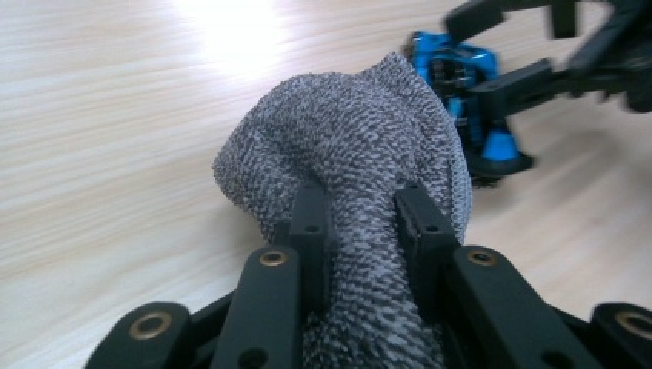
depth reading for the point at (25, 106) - 18.1 centimetres
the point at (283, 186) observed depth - 10.0 centimetres
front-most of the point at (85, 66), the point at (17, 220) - the point at (17, 220)
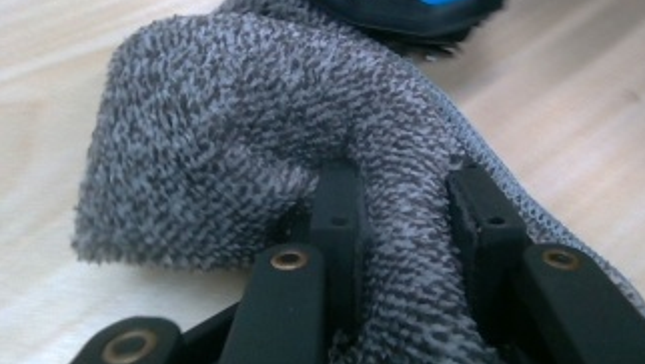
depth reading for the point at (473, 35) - 15.8 centimetres
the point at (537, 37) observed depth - 16.0 centimetres
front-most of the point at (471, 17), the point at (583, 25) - the point at (471, 17)
